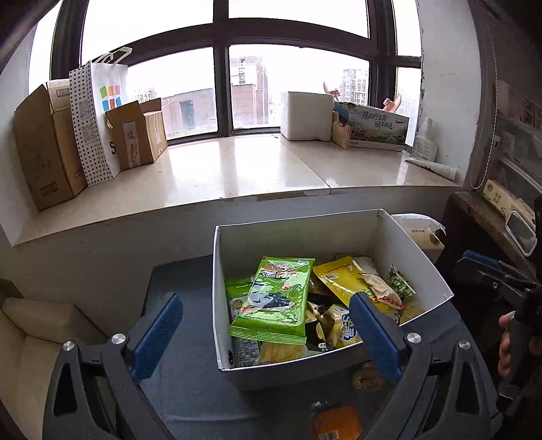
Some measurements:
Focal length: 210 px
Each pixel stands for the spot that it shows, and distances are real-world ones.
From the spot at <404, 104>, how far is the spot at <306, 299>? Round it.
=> 0.96 meters
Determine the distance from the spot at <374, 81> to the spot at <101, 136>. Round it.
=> 1.12 meters
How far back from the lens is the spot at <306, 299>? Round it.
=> 0.23 meters
